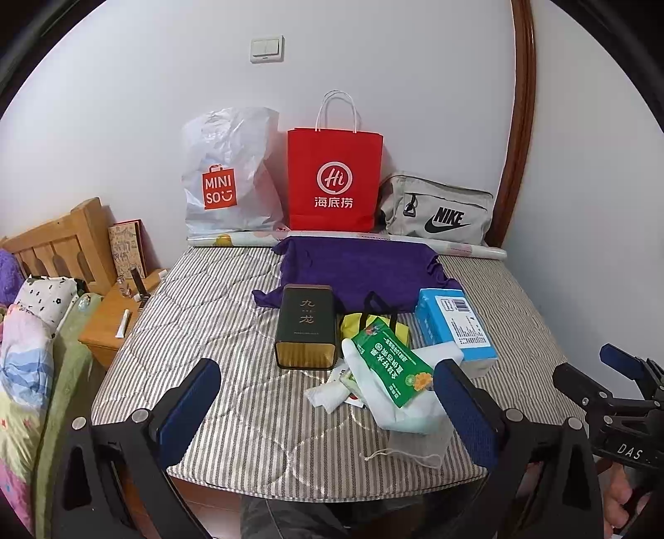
Prompt: Measure the straight-line distance from the red paper bag @ (334, 180) to the striped mattress @ (199, 332).
A. 18 in
B. 10 in
Response: A

Prompt: Please tell me how long the dark tea tin @ (306, 328) is.
A. 2 in
B. 3 in
C. 5 in
Response: C

Prompt: closer one? the green packet @ (392, 365) / the striped mattress @ (199, 332)
A. the green packet
B. the striped mattress
Response: A

Prompt: Which is closest to the camera between the dark tea tin @ (306, 328) and the purple cloth @ (361, 272)?
A. the purple cloth
B. the dark tea tin
Response: B

Prompt: Set the gripper width for the dark tea tin @ (306, 328): how wide is it? No need to be exact.
Response: 3 in

Prompt: Pick the farther one: the drawstring pouch @ (419, 446) or the blue tissue pack @ (455, 328).
A. the drawstring pouch
B. the blue tissue pack
Response: B

